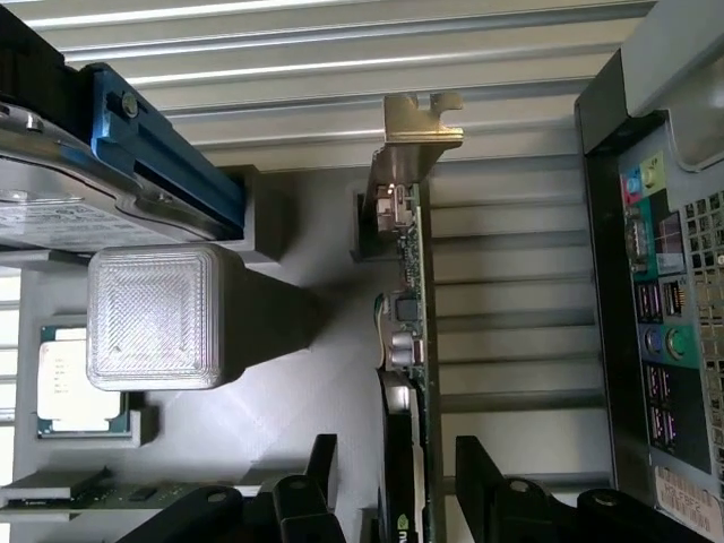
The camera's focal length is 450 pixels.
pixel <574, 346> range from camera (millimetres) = 219
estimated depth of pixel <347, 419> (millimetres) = 220
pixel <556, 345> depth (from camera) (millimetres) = 220
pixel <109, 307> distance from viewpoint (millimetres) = 86
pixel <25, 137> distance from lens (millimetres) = 94
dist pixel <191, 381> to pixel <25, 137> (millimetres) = 64
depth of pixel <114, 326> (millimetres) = 86
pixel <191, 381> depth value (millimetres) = 85
